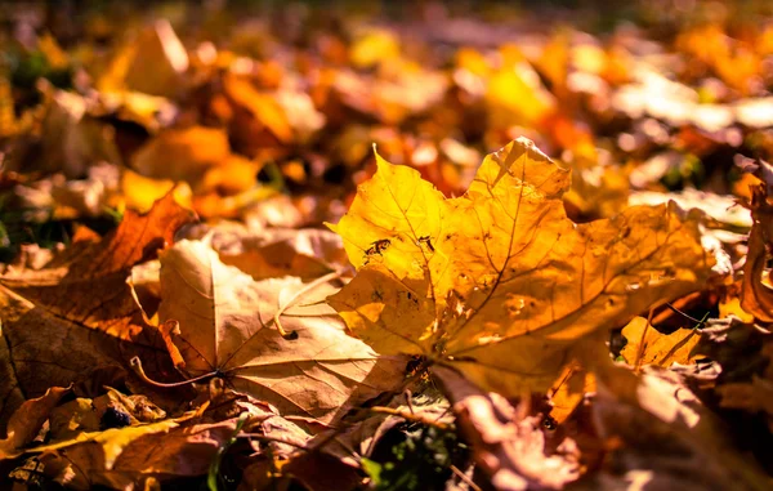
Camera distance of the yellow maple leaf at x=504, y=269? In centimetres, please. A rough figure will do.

about 37 cm

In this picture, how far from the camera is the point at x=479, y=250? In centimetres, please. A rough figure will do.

about 37 cm

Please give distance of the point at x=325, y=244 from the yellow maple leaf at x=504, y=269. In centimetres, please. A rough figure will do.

about 15 cm

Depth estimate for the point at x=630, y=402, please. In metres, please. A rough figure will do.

about 0.32 m

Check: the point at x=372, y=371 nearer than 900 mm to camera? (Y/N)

Y

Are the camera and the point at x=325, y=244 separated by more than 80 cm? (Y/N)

N

